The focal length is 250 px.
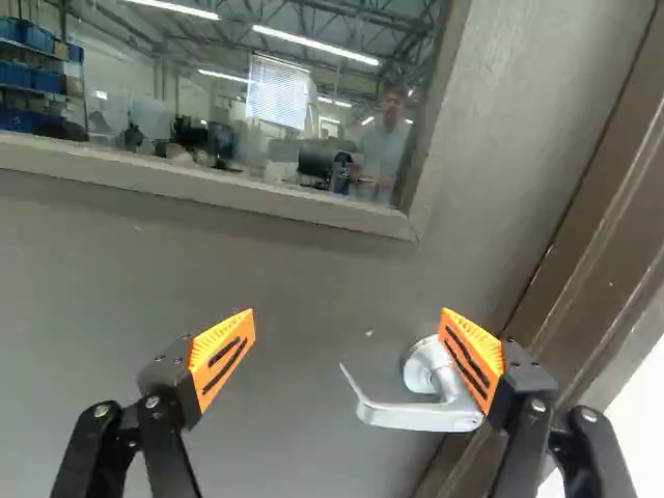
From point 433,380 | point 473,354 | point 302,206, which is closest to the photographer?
point 473,354

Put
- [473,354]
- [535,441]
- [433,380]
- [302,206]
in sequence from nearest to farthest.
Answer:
[535,441] < [473,354] < [302,206] < [433,380]

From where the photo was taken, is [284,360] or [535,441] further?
[284,360]

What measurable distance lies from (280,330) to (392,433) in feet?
0.72

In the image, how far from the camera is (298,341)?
0.25m

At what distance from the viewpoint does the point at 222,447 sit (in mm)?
304

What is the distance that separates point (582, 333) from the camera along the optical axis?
210 millimetres

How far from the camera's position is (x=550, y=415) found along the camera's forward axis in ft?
0.33

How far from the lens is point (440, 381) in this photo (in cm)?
25.5

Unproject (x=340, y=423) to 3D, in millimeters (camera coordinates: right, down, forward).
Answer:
(0, 204, 307)

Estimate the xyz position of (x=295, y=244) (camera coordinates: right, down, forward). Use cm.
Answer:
(-4.0, -1.4, 21.8)

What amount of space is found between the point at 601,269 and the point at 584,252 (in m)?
0.02

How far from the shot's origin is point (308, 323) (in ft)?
0.81

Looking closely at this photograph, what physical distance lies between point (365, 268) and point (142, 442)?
0.18 metres

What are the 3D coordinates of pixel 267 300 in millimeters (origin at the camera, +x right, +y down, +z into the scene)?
(-70, 38, 235)

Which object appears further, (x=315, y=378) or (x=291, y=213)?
(x=315, y=378)

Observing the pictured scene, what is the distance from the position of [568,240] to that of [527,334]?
101mm

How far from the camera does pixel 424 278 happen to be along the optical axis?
0.24m

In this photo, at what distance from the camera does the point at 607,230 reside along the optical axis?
0.20 metres

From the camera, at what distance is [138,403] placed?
0.10 meters

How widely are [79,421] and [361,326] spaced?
8.00 inches

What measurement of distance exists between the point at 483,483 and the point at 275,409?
0.26 m

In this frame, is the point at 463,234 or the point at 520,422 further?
the point at 463,234
